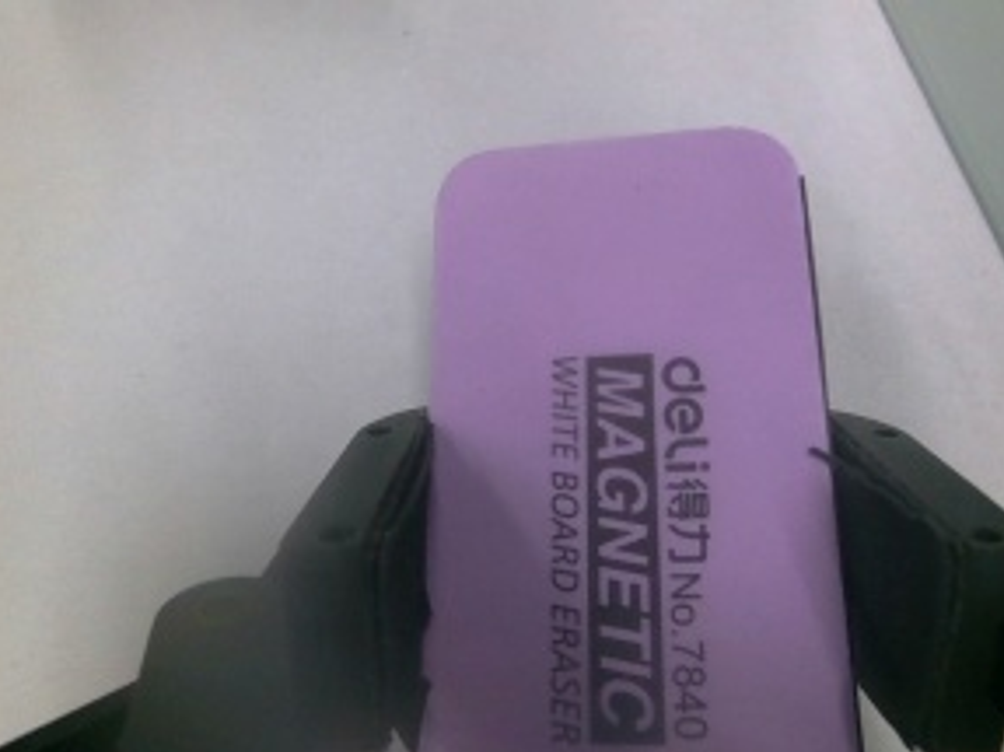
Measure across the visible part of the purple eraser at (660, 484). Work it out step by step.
Actual size ≈ 4.2 cm
Opposite edges: (435, 484), (827, 484)
Size in pixels = 827 - 435 = 392 px
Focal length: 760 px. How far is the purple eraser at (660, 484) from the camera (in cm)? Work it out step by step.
Depth = focal length × actual size / size in pixels = 760 × 4.2 / 392 = 8.1 cm
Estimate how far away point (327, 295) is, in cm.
14.1
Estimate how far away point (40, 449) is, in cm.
13.4
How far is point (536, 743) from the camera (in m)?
0.077
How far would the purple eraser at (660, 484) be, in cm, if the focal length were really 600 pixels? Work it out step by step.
Depth = focal length × actual size / size in pixels = 600 × 4.2 / 392 = 6.4 cm
